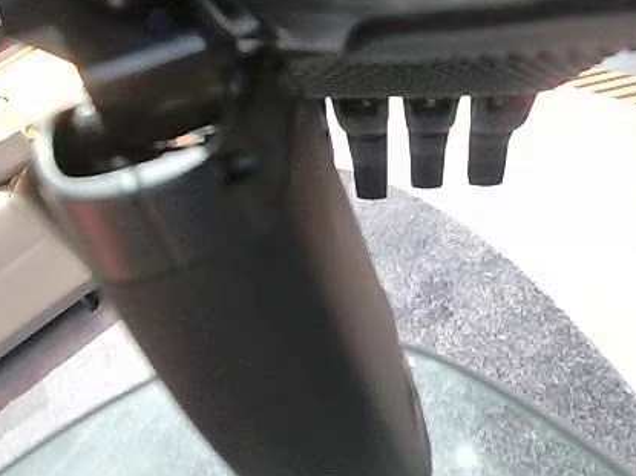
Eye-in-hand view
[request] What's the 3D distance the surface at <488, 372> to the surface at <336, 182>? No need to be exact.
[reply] Best guess: 62 cm.
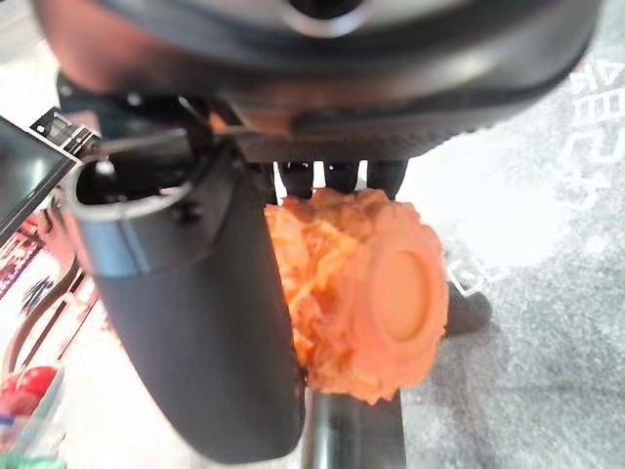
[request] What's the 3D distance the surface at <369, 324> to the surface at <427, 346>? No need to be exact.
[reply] Best guess: 3 cm.
